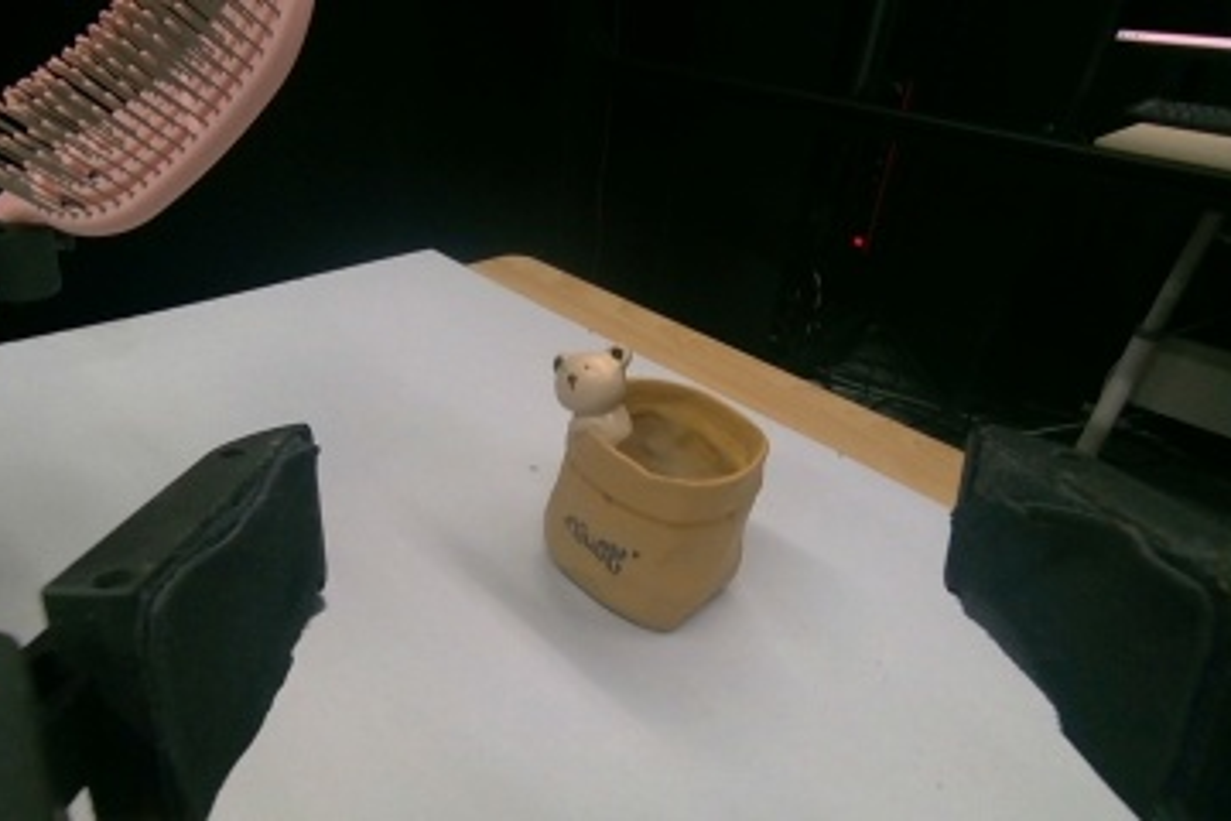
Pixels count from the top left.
the pot width across: 7.4 cm
line length the hairbrush near (128, 104) to the pot near (654, 501): 20.8 cm
shallower of the hairbrush and the pot: the hairbrush
